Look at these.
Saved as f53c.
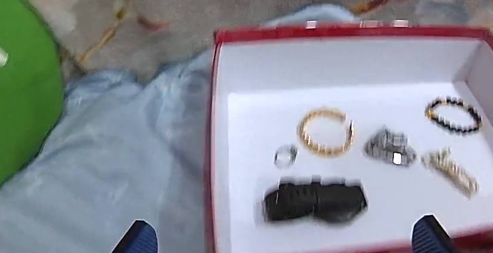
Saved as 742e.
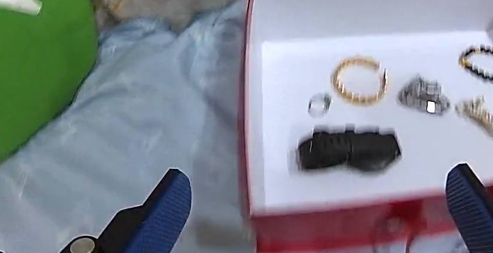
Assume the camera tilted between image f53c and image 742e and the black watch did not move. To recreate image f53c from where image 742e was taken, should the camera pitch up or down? Up.
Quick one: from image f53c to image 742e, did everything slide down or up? Up.
